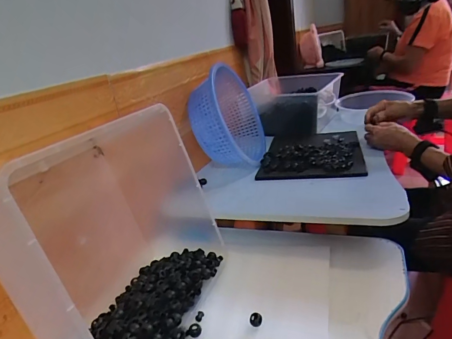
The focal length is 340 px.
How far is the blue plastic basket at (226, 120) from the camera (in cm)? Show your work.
Edge pixels: (213, 65), (258, 165)
Real size ~ 30.0 cm
Apparent size = sqrt((258 - 213)**2 + (165 - 65)**2) = 110 px
Depth = focal length * real size / apparent size = 340 * 30.0 / 110 = 92.7 cm
